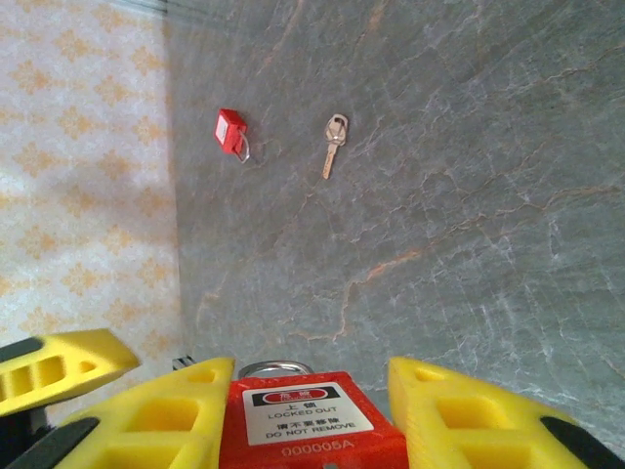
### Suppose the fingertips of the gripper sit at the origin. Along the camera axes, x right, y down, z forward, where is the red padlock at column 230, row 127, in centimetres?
(-9.9, -15.5, 34.5)

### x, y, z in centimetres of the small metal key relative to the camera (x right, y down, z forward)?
(1.7, -8.5, 30.4)

